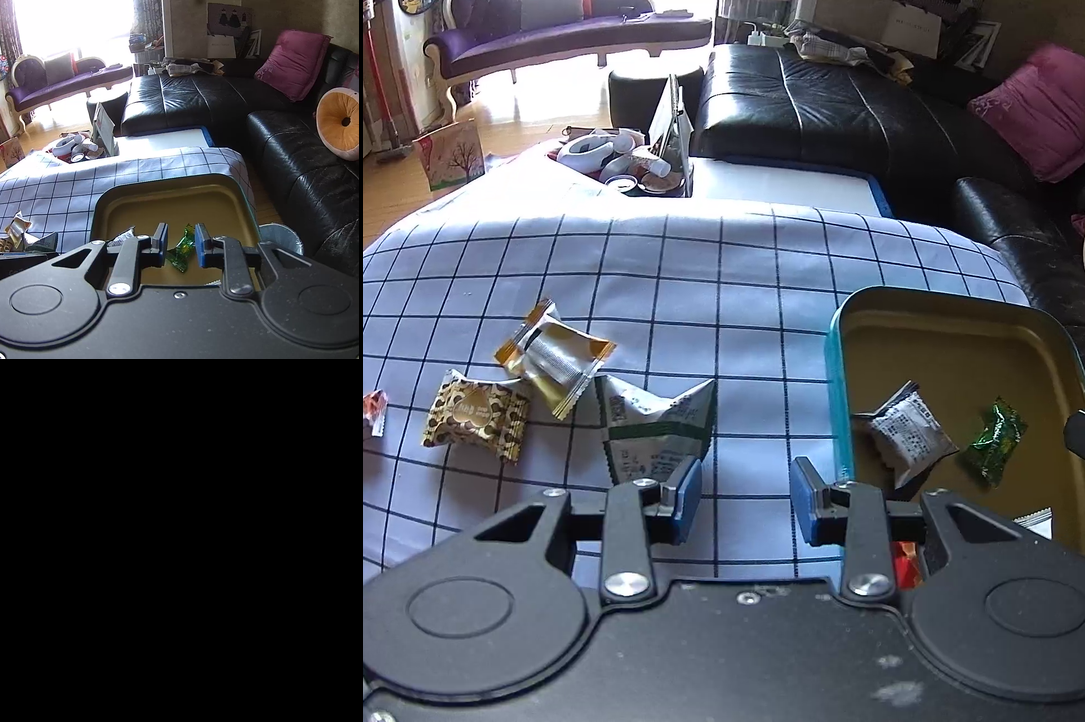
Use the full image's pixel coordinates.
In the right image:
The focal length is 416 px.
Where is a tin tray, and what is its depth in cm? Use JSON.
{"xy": [837, 389], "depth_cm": 22.0}
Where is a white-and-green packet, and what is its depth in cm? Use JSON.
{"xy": [656, 428], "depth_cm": 18.8}
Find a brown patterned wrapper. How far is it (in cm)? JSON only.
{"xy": [475, 414], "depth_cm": 19.1}
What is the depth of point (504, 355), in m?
0.228
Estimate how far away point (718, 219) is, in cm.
29.6
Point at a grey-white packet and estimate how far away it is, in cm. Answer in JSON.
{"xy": [907, 435], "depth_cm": 21.2}
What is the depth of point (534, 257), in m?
0.263
